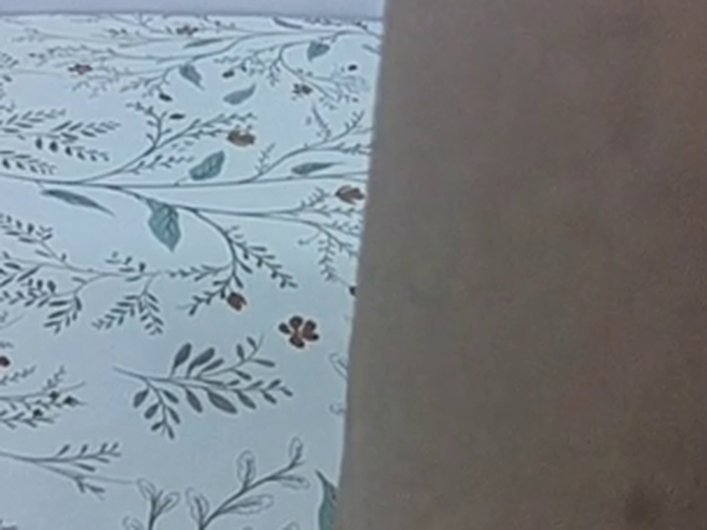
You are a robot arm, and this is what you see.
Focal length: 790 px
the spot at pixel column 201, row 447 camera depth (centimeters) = 27.8
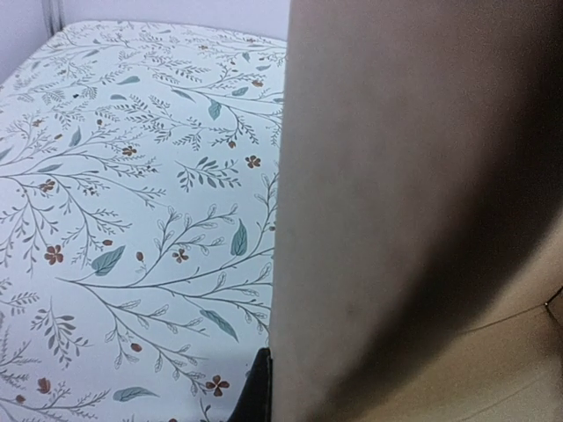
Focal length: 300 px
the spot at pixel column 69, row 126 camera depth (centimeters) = 27.1
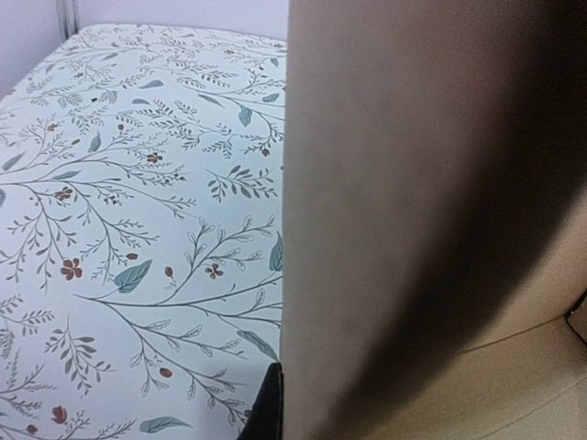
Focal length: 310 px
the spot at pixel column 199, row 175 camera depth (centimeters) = 26.7
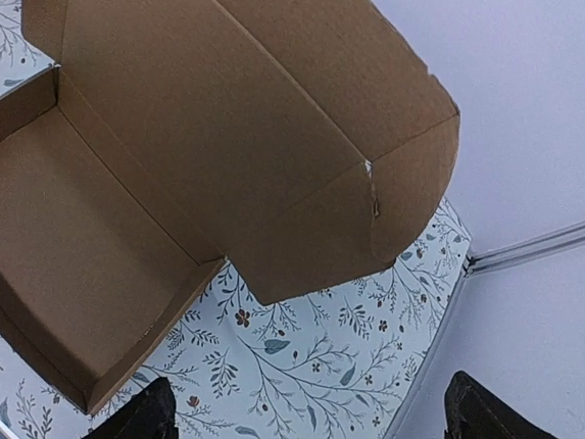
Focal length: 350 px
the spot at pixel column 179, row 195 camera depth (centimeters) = 28.1
